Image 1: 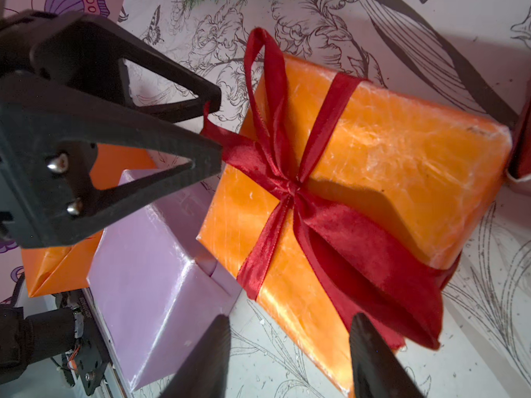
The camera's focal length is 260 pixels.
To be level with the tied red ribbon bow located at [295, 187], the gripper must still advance fifty-eight millimetres.
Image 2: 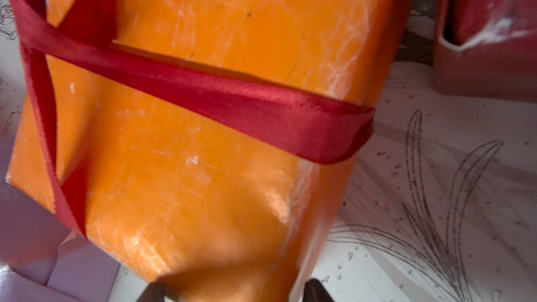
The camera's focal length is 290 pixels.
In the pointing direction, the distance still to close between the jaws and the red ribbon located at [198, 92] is twenty-one millimetres.
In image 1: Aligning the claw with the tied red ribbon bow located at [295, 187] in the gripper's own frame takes three millimetres right and twenty-four millimetres up.
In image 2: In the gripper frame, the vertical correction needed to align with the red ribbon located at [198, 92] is fifty-eight millimetres up.
